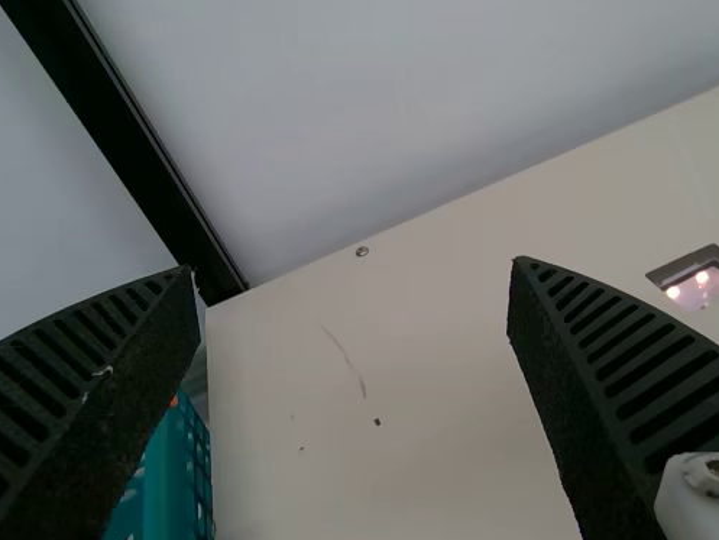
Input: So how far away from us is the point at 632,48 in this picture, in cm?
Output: Close to 63 cm.
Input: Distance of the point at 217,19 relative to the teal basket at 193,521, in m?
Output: They're about 0.42 m apart.
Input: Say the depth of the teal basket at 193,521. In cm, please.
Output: It's roughly 38 cm from the lens.
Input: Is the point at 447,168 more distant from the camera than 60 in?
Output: No
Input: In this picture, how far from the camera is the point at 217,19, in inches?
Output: It's about 20 in away.
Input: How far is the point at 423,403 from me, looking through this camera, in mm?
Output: Its depth is about 426 mm.
